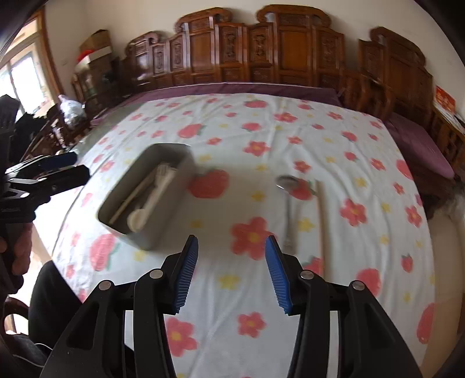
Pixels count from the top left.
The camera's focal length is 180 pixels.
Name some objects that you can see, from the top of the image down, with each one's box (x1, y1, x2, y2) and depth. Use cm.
purple seat cushion: [91, 83, 342, 126], 83.1 cm
gray plastic box: [97, 143, 196, 250], 36.9 cm
wooden chopstick: [108, 165, 158, 225], 34.4 cm
metal spoon: [276, 175, 299, 255], 31.2 cm
wooden chopstick: [315, 181, 327, 279], 29.5 cm

